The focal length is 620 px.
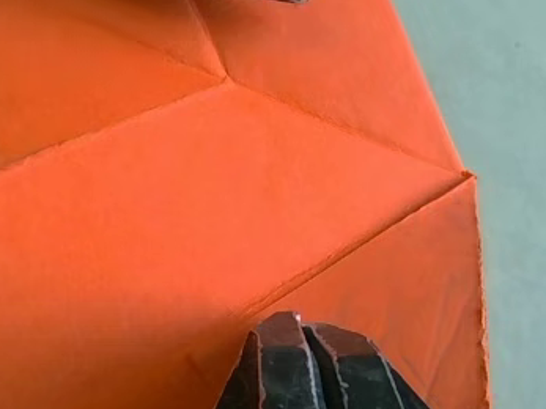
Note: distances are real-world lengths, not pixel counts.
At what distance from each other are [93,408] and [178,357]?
0.59 inches

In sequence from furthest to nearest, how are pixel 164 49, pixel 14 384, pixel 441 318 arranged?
pixel 164 49
pixel 441 318
pixel 14 384

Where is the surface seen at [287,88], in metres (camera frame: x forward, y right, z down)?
(0.137, 0.003, -0.025)

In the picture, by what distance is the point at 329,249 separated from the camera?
4.55 inches

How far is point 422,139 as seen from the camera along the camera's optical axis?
0.137m

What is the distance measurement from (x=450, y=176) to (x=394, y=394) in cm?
7.3

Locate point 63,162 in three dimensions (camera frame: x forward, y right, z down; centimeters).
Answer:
(11.3, -3.8, -0.8)

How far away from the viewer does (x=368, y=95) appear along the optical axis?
5.54 inches

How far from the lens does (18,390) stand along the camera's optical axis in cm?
8.9

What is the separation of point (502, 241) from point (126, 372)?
79 millimetres

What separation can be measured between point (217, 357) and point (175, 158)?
0.042 m

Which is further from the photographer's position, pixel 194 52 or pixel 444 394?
pixel 194 52

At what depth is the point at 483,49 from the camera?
0.162m

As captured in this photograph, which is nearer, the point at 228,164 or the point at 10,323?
the point at 10,323

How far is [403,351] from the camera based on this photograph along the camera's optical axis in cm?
10.6

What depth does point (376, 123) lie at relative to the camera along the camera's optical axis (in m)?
0.136

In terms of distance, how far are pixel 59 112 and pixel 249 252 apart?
0.153ft

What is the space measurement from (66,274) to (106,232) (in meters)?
0.010

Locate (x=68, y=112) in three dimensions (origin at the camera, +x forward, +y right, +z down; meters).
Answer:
(0.121, -0.040, -0.018)

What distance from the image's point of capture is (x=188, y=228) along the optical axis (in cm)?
11.1

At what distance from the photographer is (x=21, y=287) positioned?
0.098 m

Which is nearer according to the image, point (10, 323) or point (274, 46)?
point (10, 323)

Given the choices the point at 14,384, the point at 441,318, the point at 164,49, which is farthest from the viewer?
the point at 164,49
